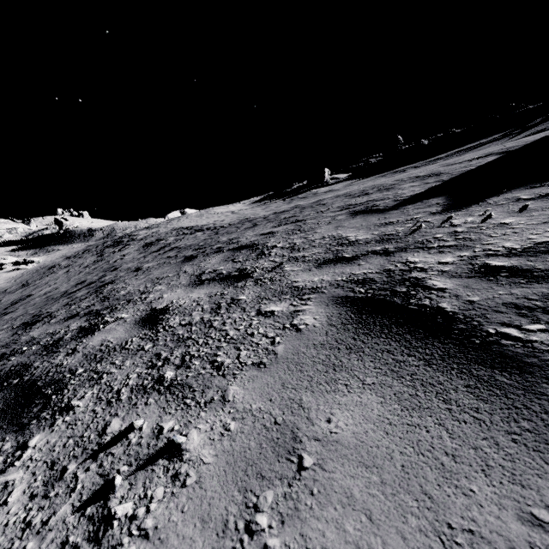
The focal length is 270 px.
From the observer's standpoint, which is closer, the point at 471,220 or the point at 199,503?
the point at 199,503

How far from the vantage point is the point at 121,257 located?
637 inches

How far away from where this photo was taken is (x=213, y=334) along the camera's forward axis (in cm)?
200

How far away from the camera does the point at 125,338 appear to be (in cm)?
248

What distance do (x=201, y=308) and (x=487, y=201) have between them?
3.55 m

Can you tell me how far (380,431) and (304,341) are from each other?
0.69m

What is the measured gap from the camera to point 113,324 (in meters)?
3.03

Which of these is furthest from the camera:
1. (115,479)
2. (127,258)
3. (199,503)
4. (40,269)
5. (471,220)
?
(40,269)

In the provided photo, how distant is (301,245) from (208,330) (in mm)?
2343

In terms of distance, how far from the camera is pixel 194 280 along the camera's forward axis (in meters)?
4.01

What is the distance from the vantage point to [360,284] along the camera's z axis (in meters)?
2.08

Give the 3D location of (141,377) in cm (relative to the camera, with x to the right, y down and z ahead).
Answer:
(-83, 64, 170)

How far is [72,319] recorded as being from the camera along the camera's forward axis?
400 cm

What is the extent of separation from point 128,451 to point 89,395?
76 cm

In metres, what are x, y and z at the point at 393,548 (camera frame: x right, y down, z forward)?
(0.26, 0.61, 0.61)

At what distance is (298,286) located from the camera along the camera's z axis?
2457 mm

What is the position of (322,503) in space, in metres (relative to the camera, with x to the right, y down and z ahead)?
(0.13, 0.62, 0.74)

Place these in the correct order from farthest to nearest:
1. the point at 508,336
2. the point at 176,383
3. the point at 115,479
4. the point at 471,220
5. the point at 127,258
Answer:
the point at 127,258
the point at 471,220
the point at 176,383
the point at 508,336
the point at 115,479

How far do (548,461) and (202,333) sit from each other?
1.86 m

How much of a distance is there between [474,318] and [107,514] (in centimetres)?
164

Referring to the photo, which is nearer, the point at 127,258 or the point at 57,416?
the point at 57,416

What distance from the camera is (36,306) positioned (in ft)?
24.6

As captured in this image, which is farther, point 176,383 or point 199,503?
point 176,383
